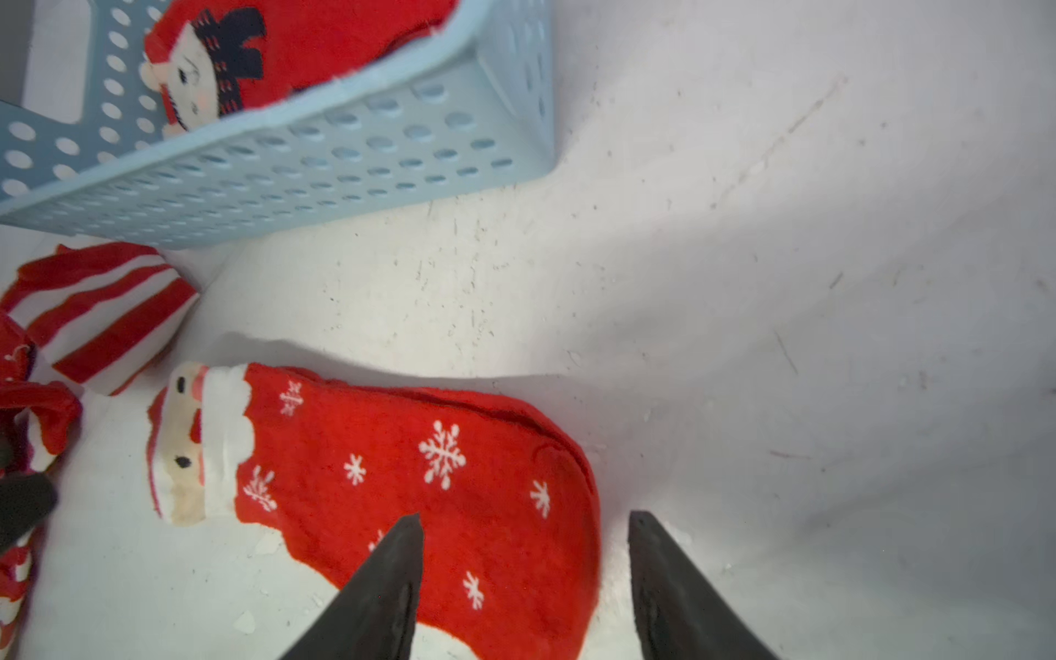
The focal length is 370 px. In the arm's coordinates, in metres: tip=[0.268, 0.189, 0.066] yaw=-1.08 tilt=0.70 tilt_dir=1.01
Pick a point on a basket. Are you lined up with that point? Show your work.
Basket: at (434, 125)
Going straight down, the gripper lands at: (568, 487)
Gap right in the image ≈ -0.027 m
Gap up in the image ≈ 0.108 m
Image right, in the arm's axes = (cos(yaw), sin(yaw)) = (cos(-1.08), sin(-1.08)) = (0.471, -0.882)
Image up, in the arm's axes = (-sin(yaw), cos(yaw)) = (0.882, 0.471)
Move = gap right · image right + gap up · image up = -0.027 · (0.471, -0.882) + 0.108 · (0.882, 0.471) = (0.083, 0.075) m
Goal = tip + move = (0.268, 0.189) + (0.083, 0.075) = (0.351, 0.264) m
Distance to move = √(0.083² + 0.075²) = 0.112 m
Lined up (within 0.02 m)? 0.112 ≥ 0.02, so no
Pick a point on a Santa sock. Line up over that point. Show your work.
Santa sock: at (317, 457)
Going straight down, the gripper lands at: (568, 487)
Gap right in the image ≈ -0.119 m
Gap up in the image ≈ 0.000 m
Image right, in the arm's axes = (cos(yaw), sin(yaw)) = (cos(-1.08), sin(-1.08)) = (0.471, -0.882)
Image up, in the arm's axes = (-sin(yaw), cos(yaw)) = (0.882, 0.471)
Move = gap right · image right + gap up · image up = -0.119 · (0.471, -0.882) + 0.000 · (0.882, 0.471) = (-0.056, 0.105) m
Goal = tip + move = (0.268, 0.189) + (-0.056, 0.105) = (0.212, 0.294) m
Distance to move = √((-0.056)² + 0.105²) = 0.119 m
Lined up before moving (within 0.02 m)? 0.119 ≥ 0.02, so no
